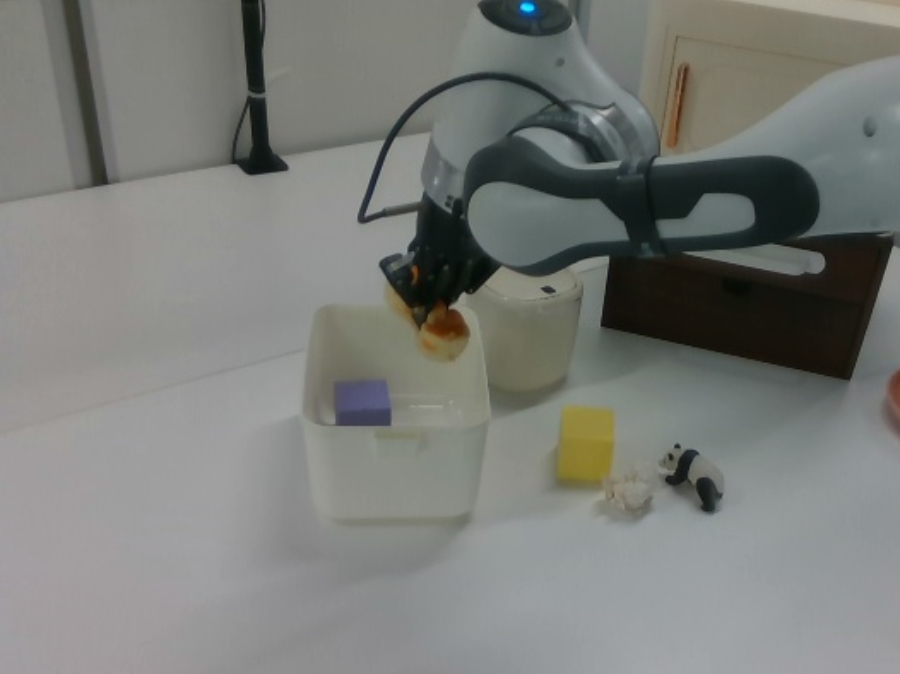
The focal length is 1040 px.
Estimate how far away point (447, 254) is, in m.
0.92
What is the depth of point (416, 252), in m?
0.94
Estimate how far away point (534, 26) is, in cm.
75.6
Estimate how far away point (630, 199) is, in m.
0.68
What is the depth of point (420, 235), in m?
0.92
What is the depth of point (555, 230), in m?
0.72
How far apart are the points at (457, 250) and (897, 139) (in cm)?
41.0
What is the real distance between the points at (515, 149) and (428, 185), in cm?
16.6
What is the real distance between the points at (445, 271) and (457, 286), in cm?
4.7
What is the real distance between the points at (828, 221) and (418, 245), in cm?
40.0
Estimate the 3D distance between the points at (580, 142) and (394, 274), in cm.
26.1
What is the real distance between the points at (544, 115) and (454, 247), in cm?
18.0
